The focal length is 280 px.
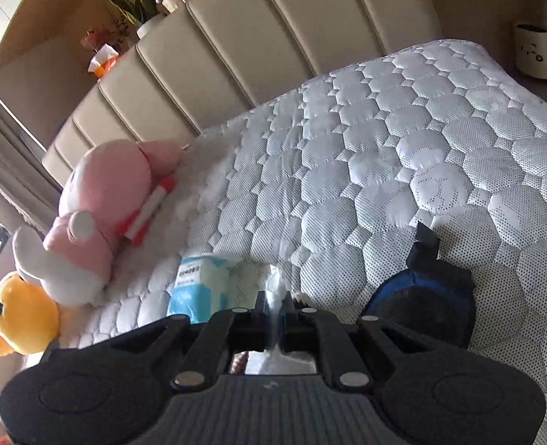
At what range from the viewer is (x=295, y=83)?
0.633m

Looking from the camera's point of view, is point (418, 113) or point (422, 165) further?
point (418, 113)

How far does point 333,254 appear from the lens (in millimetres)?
290

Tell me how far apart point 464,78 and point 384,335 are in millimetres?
479

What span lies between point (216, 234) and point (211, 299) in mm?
146

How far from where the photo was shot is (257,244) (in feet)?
1.182

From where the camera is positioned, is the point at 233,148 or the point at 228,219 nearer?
the point at 228,219

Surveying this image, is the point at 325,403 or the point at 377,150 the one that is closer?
the point at 325,403

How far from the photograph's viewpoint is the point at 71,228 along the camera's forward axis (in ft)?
1.298

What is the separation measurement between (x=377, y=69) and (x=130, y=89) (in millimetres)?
647

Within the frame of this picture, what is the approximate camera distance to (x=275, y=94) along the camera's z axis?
661mm

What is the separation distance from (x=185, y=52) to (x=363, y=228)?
0.614m

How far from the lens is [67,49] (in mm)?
899

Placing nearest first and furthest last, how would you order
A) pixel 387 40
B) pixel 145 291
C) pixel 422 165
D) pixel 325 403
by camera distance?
pixel 325 403, pixel 422 165, pixel 145 291, pixel 387 40

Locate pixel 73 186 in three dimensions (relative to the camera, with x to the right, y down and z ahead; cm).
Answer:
(-41.0, -7.7, 46.8)

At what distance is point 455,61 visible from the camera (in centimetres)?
37.8

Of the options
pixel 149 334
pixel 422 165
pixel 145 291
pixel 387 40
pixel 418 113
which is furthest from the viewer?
pixel 387 40

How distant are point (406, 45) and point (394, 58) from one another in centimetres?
9.5

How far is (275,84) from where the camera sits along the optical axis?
25.24 inches

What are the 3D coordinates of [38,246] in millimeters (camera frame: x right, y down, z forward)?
(-430, 39, 379)

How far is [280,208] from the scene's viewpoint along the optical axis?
37.9cm

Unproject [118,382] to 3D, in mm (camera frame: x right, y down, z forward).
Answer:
(-33, 34, 46)

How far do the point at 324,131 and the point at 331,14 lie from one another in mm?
329
